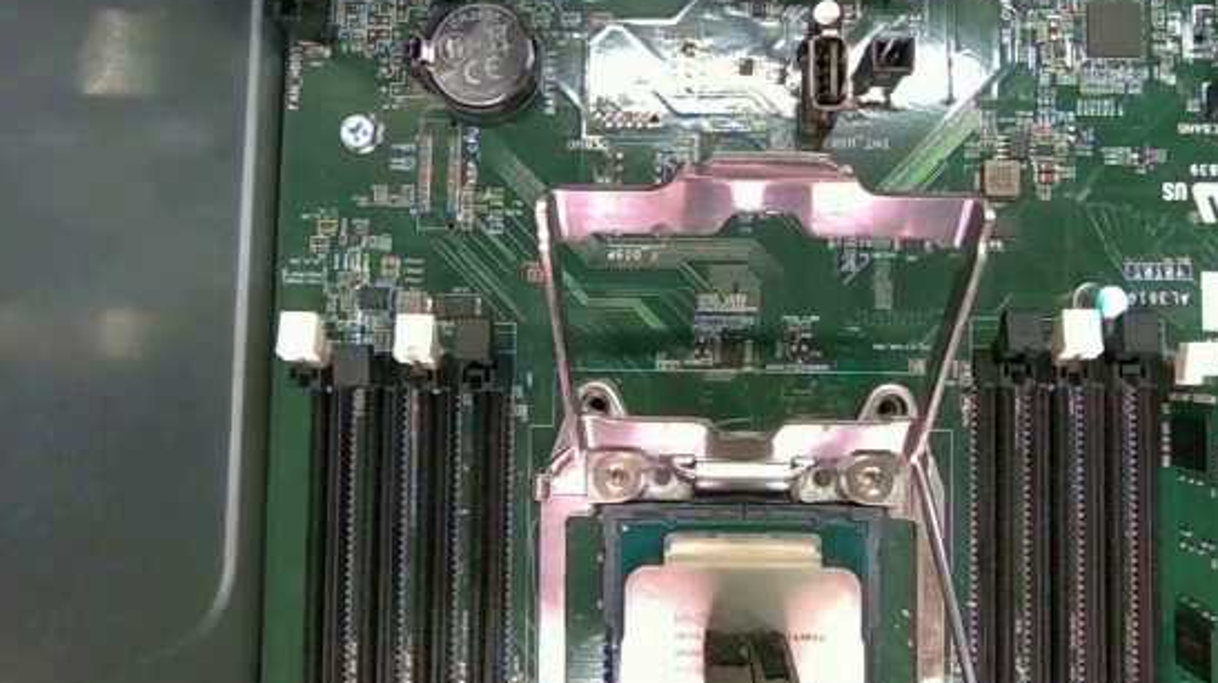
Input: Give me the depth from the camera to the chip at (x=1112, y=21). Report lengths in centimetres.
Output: 17.1 centimetres
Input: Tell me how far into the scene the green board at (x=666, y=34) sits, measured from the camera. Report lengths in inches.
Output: 6.8 inches
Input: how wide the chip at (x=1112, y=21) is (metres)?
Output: 0.011 metres
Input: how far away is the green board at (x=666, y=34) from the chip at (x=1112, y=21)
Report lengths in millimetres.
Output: 87 millimetres
